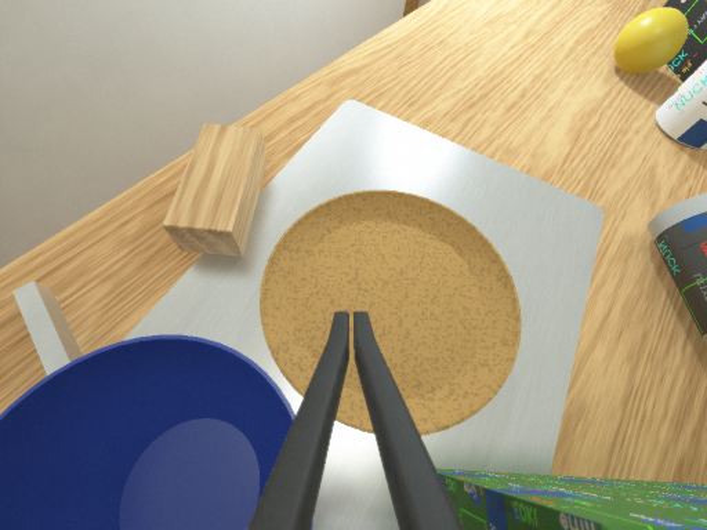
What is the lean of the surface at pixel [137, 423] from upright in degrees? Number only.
36
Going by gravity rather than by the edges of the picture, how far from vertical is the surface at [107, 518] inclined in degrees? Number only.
41
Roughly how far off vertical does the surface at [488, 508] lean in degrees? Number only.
0
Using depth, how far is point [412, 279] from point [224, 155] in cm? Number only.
17.6
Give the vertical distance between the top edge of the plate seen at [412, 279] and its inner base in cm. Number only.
1.3
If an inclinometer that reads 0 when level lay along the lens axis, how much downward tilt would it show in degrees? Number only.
62
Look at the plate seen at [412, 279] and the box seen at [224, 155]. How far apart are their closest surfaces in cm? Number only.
2.5
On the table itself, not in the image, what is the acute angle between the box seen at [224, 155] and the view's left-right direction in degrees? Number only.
87
